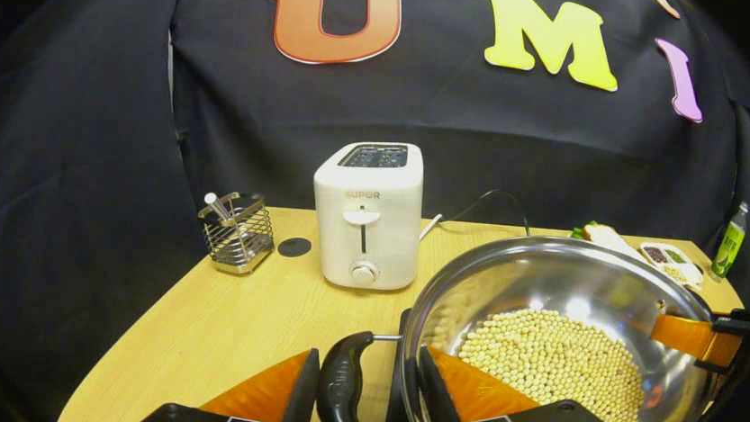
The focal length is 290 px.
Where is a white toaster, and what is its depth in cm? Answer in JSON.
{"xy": [366, 181], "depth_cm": 26.9}
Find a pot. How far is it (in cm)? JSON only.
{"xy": [559, 273], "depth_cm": 23.6}
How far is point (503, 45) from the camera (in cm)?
42.8
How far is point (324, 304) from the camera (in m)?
0.311
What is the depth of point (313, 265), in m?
0.380
